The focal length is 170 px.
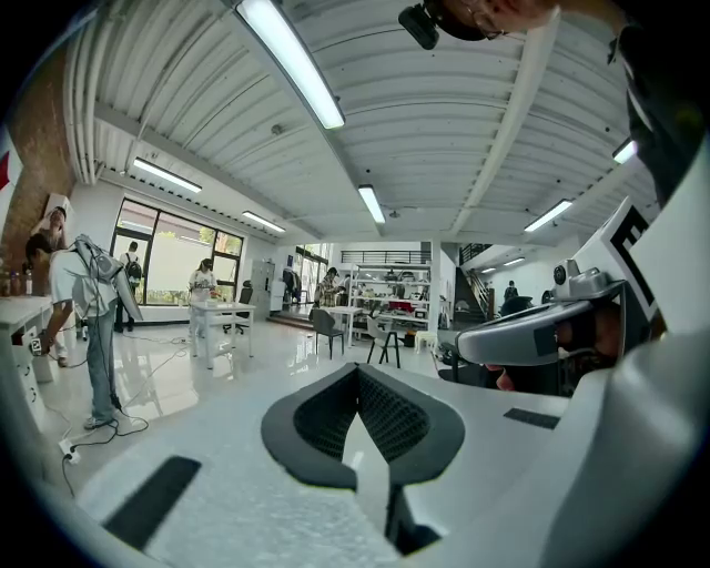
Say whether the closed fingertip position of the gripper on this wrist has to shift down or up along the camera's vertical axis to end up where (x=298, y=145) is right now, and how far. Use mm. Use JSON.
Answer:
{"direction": "up", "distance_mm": 1796}

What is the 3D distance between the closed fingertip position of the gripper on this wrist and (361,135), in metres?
2.292

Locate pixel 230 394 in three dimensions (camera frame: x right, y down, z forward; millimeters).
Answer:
(-1244, 1145, 1268)

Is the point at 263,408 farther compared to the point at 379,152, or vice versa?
the point at 379,152

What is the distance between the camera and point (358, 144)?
1.734 m

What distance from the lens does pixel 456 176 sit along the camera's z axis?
80.38 inches

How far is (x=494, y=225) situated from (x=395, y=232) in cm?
256.1

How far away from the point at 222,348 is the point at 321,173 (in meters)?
3.288

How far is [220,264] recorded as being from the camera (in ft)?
13.608

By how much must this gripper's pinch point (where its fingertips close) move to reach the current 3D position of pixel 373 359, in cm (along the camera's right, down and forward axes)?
(32.9, 130.8, 260.4)

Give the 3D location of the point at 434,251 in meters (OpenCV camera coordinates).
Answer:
(2.066, -0.767, 4.020)

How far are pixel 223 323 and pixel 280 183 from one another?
2.452 meters

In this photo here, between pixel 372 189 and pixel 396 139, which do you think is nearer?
pixel 396 139

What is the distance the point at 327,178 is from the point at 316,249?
11.759ft

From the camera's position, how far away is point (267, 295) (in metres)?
5.145

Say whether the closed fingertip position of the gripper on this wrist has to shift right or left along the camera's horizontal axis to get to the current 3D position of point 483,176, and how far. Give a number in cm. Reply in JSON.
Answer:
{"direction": "right", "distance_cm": 178.7}

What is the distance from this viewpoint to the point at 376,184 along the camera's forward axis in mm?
2544

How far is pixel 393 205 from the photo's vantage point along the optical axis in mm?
3169

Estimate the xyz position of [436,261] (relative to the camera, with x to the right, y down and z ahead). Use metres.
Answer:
(2.089, -0.502, 3.960)

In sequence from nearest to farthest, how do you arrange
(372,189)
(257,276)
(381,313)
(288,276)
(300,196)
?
(372,189) < (300,196) < (381,313) < (257,276) < (288,276)

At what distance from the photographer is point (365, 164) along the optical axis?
209.5cm

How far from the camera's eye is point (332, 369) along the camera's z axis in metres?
2.238

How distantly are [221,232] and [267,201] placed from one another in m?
2.322

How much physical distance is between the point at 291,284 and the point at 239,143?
4743mm

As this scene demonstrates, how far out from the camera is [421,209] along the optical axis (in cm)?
279.9

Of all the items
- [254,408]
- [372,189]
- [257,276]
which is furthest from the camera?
[257,276]
